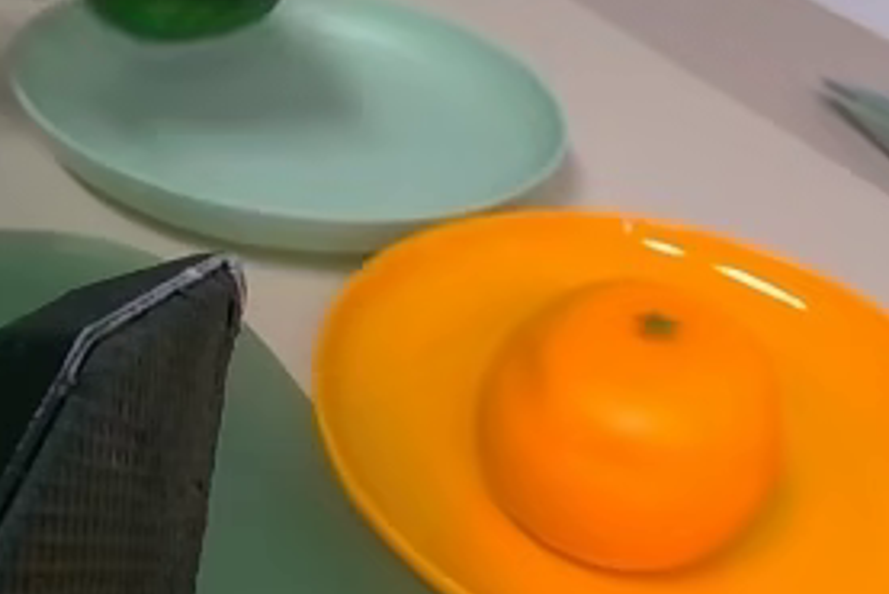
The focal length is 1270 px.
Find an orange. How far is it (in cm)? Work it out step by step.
Pixel: (627, 396)
Edges: (483, 425), (778, 425)
Size in pixels = 778 - 483 = 295 px
True size ~ 7.3 cm
Distance = focal length * true size / size in pixels = 1270 * 7.3 / 295 = 31.4 cm
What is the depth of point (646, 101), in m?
0.584
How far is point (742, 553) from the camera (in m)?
0.311
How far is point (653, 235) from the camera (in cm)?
42.8
